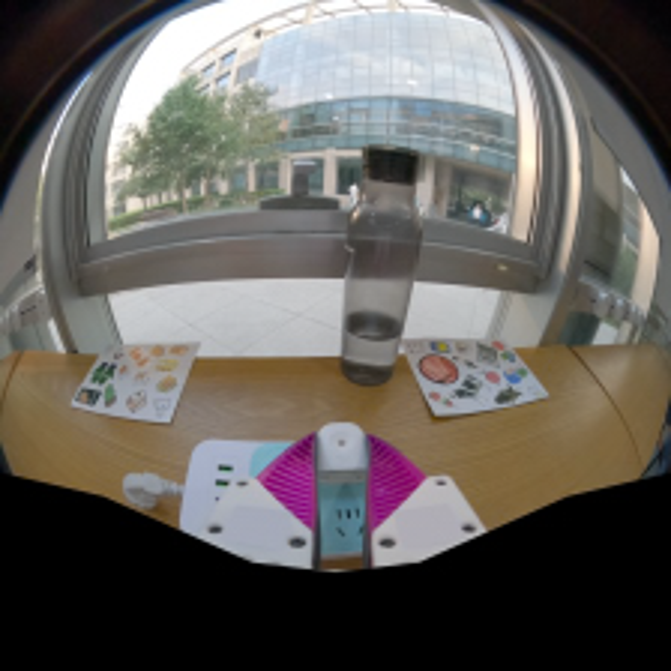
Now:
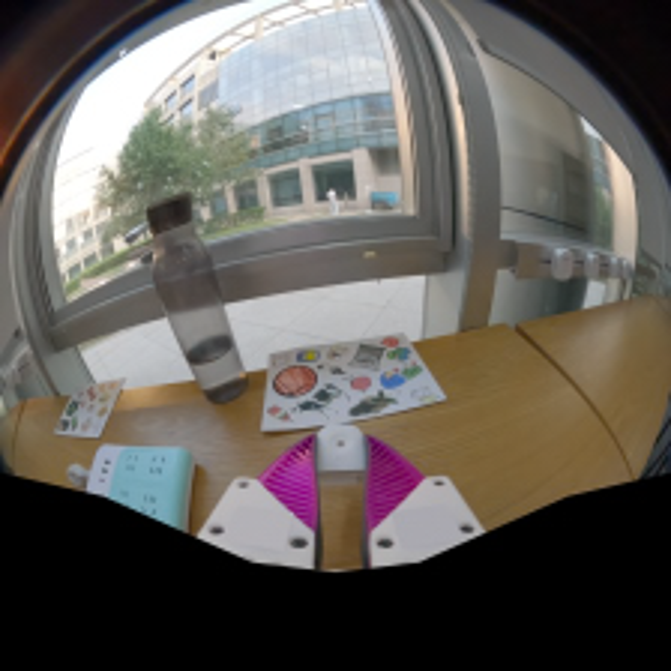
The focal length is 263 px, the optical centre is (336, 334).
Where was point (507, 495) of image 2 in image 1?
[591, 464]
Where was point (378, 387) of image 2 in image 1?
[506, 382]
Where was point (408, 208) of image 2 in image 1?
[519, 234]
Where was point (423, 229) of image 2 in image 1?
[529, 255]
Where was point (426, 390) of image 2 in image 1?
[536, 388]
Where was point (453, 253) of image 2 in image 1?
[546, 281]
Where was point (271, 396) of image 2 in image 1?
[424, 382]
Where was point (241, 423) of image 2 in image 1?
[403, 408]
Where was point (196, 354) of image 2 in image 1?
[373, 328]
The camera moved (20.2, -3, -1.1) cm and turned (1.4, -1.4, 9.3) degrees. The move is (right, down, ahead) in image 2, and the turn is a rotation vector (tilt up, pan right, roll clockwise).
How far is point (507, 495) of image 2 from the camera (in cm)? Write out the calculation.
Same point in image 1: (591, 464)
Lens distortion: too large to triangulate
Depth: about 16.0 cm
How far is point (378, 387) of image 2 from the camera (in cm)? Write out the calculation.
Same point in image 1: (506, 382)
Lens distortion: too large to triangulate
Depth: about 30.8 cm
